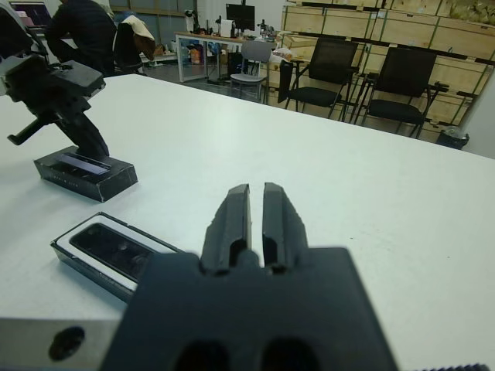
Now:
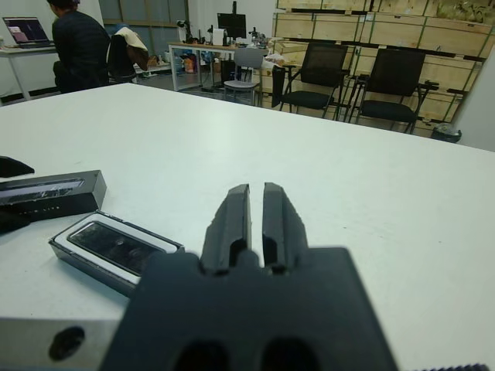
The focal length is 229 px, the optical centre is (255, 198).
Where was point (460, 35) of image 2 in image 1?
[473, 37]
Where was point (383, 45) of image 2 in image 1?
[394, 44]
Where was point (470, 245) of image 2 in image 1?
[476, 261]
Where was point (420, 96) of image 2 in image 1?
[429, 97]
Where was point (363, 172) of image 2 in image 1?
[370, 179]
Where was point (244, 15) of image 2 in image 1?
[253, 7]
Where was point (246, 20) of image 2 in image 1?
[255, 12]
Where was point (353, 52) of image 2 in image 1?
[363, 50]
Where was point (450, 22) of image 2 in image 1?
[463, 23]
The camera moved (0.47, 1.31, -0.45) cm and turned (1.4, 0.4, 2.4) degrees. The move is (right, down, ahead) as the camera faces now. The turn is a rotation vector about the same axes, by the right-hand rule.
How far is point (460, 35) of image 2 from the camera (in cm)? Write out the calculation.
Same point in image 1: (473, 37)
Lens distortion: too large to triangulate
Depth by eye ≈ 196.5 cm
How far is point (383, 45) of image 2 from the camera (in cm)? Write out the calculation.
Same point in image 1: (394, 44)
Lens distortion: small
Without the rotation = (394, 44) rotated by (-1.4, -0.4, -2.4) degrees = (383, 47)
Disparity in y = 47 - 45 = 2 px, too small to triangulate
Depth by eye ≈ 229.0 cm
